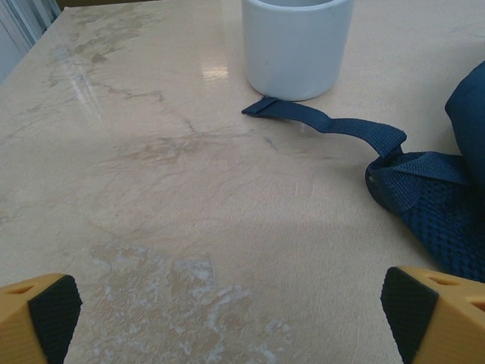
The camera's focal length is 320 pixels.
[request] What is the vertical displacement of the grey cup near (297, 34) from the gripper axis in the gripper frame?
[reply] up by 61 mm
[request] From the tips of the fingers, how far forward along the approach axis is the grey cup near (297, 34)?
[reply] 160 mm
[request] Give the lateral move that would center the gripper on the grey cup near (297, 34).
[reply] right by 44 mm
